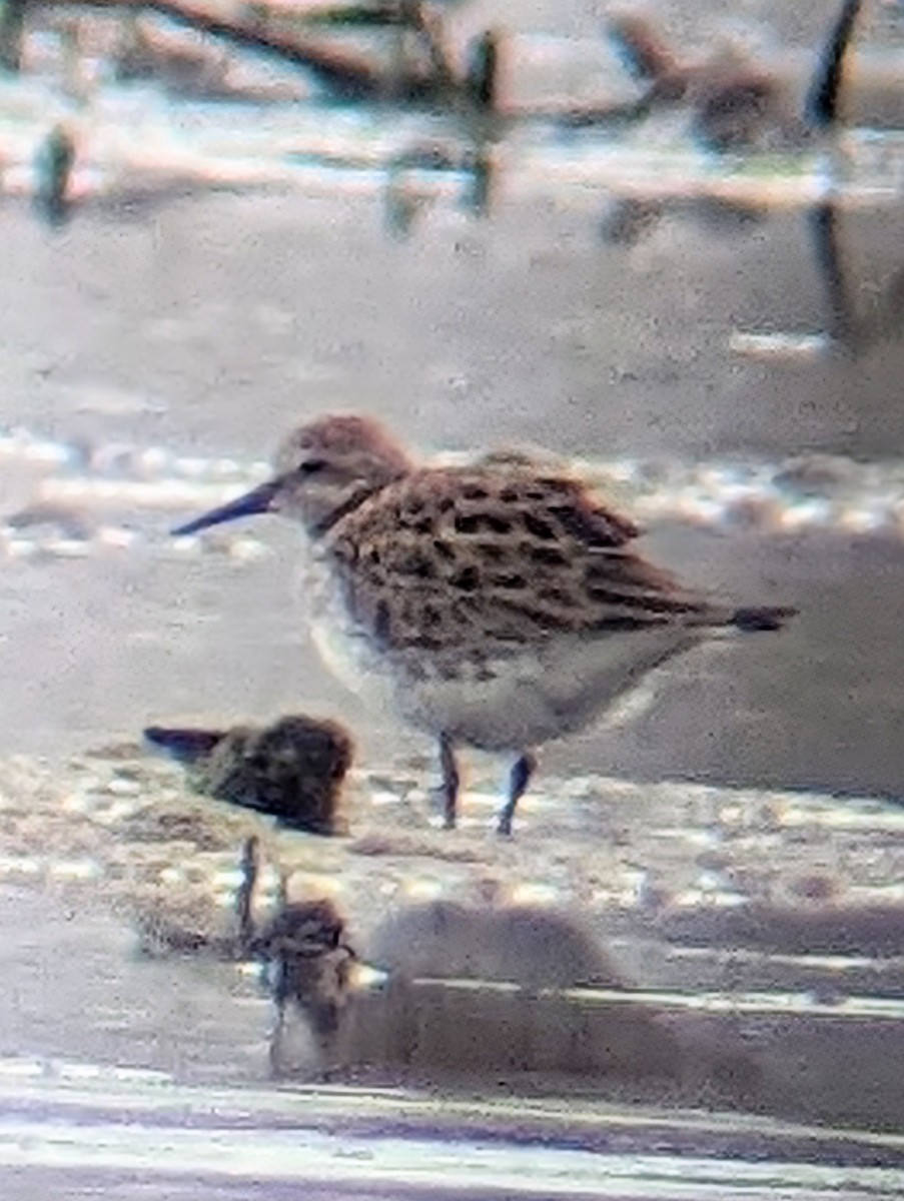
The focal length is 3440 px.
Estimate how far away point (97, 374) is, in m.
0.888
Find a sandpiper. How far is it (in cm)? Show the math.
Position in the image: (478, 588)
Opposite edges: (251, 492), (776, 627)
Size in the image = √((776 - 251)² + (627 - 492)²) = 542 px
Actual size ≈ 14.0 cm
Depth = focal length · actual size / size in the image = 3440 · 14.0 / 542 = 88.9 cm
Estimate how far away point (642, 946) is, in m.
0.900
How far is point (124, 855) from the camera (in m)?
0.901
